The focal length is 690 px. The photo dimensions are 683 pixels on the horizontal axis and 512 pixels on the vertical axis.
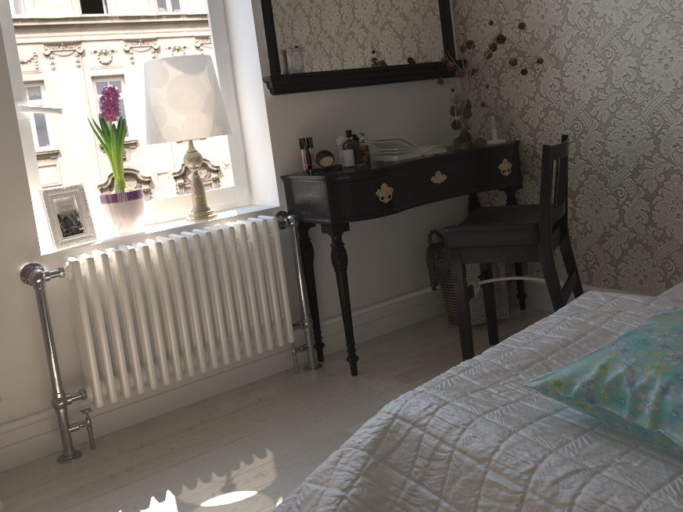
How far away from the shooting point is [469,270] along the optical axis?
122 inches

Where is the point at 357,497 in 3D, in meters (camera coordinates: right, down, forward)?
(0.03, 0.42, 1.25)

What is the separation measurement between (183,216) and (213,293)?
504 mm

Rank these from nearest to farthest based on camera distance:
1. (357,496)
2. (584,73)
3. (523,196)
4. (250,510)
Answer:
(357,496)
(250,510)
(584,73)
(523,196)

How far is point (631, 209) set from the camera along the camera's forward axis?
9.21 feet

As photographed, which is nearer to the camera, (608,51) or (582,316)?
(582,316)

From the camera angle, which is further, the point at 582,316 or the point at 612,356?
the point at 582,316

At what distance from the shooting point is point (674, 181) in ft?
8.61

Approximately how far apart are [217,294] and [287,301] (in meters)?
0.31

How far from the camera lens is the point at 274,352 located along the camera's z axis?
298 centimetres

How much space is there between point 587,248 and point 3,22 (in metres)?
2.53

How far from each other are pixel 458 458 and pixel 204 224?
181 cm

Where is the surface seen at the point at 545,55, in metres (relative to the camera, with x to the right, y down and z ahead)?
(0.91, -0.89, 2.97)

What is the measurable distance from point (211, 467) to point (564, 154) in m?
1.59

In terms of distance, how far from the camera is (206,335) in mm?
2677

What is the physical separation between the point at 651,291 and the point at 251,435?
1687 millimetres

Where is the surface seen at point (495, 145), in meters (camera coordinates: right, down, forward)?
(0.69, -0.49, 3.03)

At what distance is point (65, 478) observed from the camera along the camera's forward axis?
2331 mm

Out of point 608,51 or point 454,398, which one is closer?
point 454,398

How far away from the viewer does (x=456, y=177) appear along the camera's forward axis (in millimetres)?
2972

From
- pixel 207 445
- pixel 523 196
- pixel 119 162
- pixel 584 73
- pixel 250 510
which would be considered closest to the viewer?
pixel 250 510

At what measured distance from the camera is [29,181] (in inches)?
103

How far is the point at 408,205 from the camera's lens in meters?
2.82
